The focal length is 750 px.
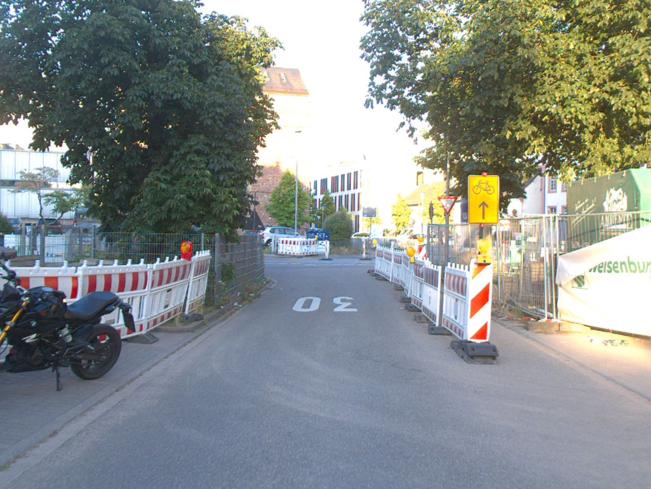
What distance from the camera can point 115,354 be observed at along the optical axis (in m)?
8.31

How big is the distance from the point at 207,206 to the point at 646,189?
876 cm

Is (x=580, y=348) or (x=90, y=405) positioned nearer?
(x=90, y=405)

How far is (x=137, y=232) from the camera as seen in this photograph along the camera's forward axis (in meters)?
15.6

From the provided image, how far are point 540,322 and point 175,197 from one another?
7.56 metres

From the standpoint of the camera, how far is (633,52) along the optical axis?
13279 millimetres

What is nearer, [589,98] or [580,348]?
[580,348]

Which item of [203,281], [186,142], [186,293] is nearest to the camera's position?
[186,293]

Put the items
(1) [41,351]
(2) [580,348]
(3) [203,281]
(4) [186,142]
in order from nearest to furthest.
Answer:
(1) [41,351], (2) [580,348], (3) [203,281], (4) [186,142]

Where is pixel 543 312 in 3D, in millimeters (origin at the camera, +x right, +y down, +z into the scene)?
(4257, 1267, 14540)

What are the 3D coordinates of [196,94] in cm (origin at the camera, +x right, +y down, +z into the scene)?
(-268, -297, 1568)

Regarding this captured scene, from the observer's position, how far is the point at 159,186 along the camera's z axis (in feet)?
49.9

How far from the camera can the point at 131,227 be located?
16.1 meters

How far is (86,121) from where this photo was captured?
16302 millimetres

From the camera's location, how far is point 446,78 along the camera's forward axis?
1603 cm

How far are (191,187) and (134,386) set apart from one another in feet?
26.7

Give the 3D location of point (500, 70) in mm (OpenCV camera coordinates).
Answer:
(3407, -3233, 14497)

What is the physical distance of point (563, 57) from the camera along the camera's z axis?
47.3 feet

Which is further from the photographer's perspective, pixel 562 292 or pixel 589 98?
pixel 589 98

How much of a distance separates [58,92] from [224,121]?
3.60m

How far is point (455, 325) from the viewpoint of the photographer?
38.8ft

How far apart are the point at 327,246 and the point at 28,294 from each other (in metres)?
40.4

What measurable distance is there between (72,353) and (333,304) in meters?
9.63
